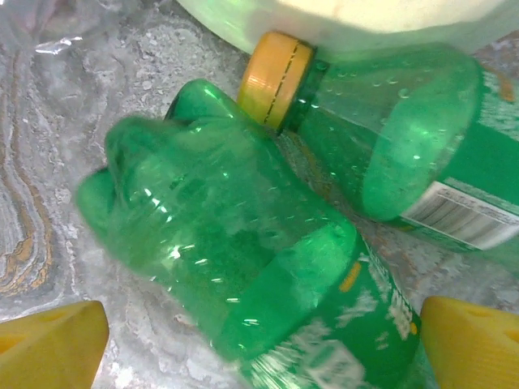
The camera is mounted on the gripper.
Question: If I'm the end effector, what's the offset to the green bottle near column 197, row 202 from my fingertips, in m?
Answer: left by 0.017 metres / up by 0.036 metres / forward by 0.002 metres

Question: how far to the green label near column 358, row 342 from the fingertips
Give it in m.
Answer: approx. 0.028 metres

